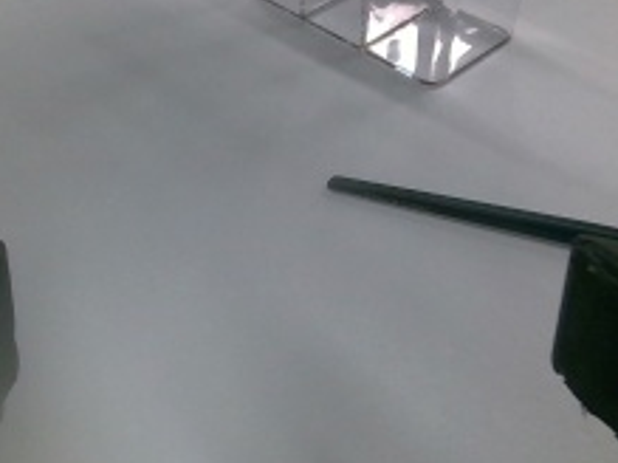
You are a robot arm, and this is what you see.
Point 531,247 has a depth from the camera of 21.8 cm.
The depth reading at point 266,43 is 30.4 cm.
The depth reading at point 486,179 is 24.0 cm.
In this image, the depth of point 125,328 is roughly 19.9 cm.
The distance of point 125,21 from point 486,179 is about 21.0 cm.
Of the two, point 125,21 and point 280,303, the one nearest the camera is point 280,303.
